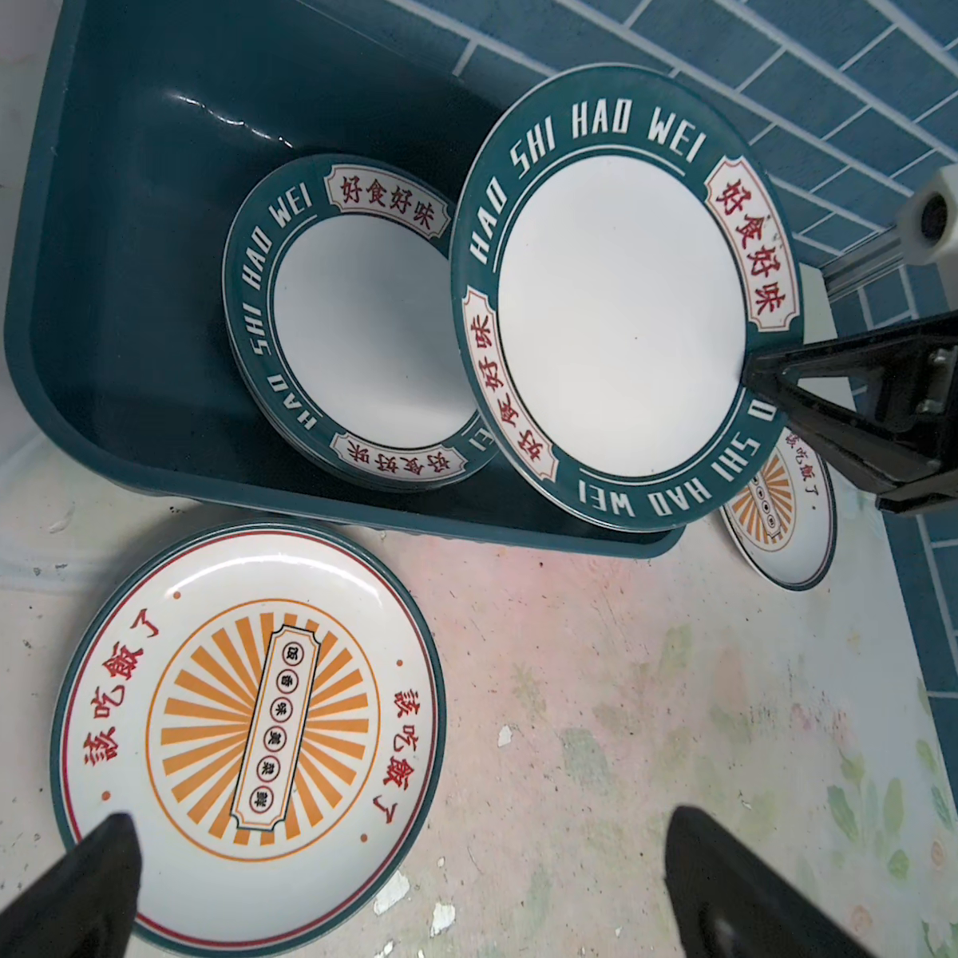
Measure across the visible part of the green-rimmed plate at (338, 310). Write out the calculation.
Real size ≈ 17.2 cm
Opposite edges: (321, 155), (378, 489)
Size in pixels = √((378 − 321)² + (489 − 155)²) = 339 px
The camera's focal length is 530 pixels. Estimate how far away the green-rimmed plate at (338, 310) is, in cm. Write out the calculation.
Depth = focal length × real size ÷ size in pixels = 530 × 17.2 ÷ 339 = 26.9 cm
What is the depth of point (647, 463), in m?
0.24
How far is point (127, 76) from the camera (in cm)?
26.9
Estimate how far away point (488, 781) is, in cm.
31.7
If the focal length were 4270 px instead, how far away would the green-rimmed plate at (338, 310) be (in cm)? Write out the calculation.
Depth = focal length × real size ÷ size in pixels = 4270 × 17.2 ÷ 339 = 216.6 cm
